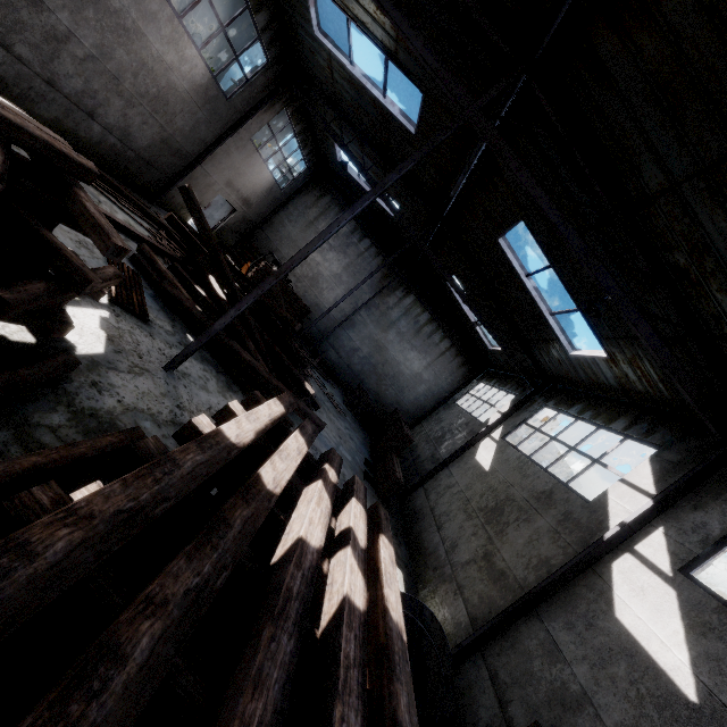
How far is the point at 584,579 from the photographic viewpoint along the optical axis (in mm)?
6789

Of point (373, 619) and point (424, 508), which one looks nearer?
point (373, 619)

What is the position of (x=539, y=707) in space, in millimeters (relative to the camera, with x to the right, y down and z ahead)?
(2693, 5273, 5578)

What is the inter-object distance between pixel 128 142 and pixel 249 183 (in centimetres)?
699

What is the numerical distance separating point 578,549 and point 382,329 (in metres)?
16.8

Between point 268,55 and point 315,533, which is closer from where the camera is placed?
point 315,533

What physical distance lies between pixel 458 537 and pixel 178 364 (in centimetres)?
876

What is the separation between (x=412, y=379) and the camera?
75.4ft

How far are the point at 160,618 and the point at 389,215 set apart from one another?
20.8 metres

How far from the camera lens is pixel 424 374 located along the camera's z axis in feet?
75.3

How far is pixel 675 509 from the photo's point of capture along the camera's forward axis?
6.72 m

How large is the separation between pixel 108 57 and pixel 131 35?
81cm

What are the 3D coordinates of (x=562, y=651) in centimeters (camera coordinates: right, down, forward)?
(329, 476, 601)

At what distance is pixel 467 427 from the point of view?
1695 centimetres

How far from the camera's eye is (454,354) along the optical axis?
22.8m

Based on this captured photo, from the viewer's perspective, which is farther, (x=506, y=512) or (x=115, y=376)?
(x=506, y=512)

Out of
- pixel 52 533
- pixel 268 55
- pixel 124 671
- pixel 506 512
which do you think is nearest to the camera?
pixel 124 671

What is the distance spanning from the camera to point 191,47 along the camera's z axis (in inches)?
422

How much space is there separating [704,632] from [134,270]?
478 inches

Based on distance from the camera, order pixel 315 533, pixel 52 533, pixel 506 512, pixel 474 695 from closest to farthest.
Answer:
pixel 52 533 < pixel 315 533 < pixel 474 695 < pixel 506 512

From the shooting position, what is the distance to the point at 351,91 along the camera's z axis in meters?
12.4

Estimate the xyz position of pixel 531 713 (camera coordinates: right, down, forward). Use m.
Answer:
(2.57, 5.37, 5.57)

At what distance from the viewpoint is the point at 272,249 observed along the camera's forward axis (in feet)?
74.3
